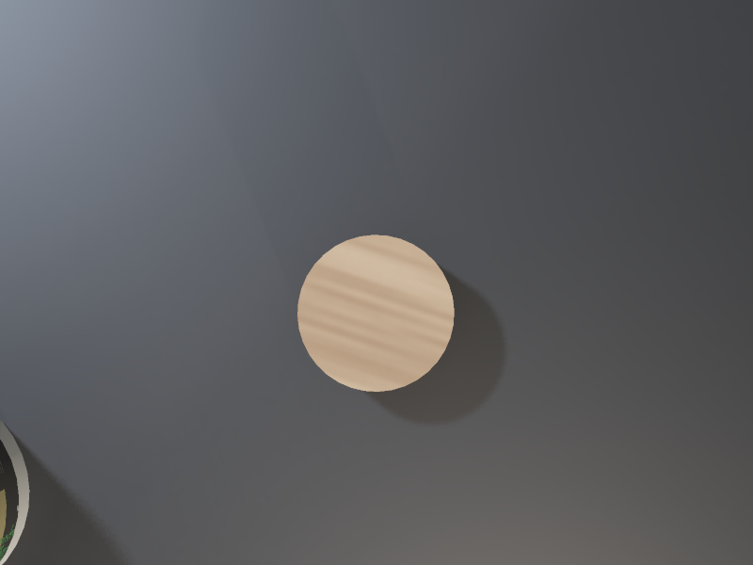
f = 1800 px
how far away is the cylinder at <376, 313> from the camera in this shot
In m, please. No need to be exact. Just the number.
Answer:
0.46
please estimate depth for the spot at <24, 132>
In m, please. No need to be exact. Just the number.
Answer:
0.50
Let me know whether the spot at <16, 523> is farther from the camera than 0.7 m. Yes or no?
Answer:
no
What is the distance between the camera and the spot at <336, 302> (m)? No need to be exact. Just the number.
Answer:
0.46
